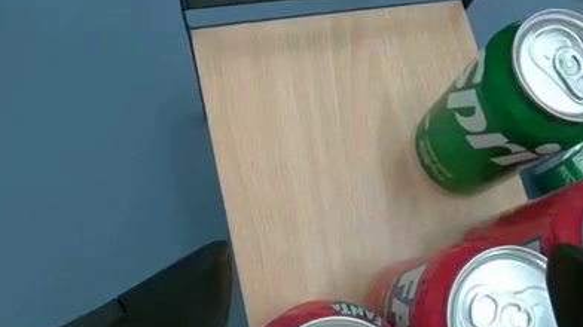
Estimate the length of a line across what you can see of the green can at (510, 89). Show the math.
Real size ~ 5.7 cm
Opposite edges: (489, 43), (541, 155)
Apparent size = sqrt((541 - 489)**2 + (155 - 43)**2) = 123 px
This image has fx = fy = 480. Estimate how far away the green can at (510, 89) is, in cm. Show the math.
Depth = focal length * real size / apparent size = 480 * 5.7 / 123 = 22.2 cm
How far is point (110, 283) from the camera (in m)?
0.40
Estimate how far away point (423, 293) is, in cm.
18.1
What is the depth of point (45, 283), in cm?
38.5
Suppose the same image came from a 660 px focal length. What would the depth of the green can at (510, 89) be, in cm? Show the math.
Depth = focal length * real size / apparent size = 660 * 5.7 / 123 = 30.6 cm
